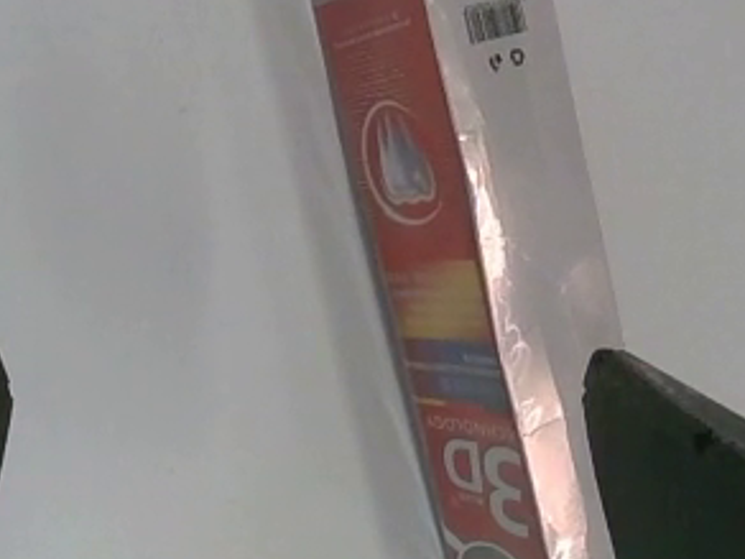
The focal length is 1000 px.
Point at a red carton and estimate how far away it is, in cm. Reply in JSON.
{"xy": [445, 59], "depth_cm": 24.5}
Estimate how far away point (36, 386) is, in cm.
25.6
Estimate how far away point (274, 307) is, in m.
0.285
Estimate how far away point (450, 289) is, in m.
0.270
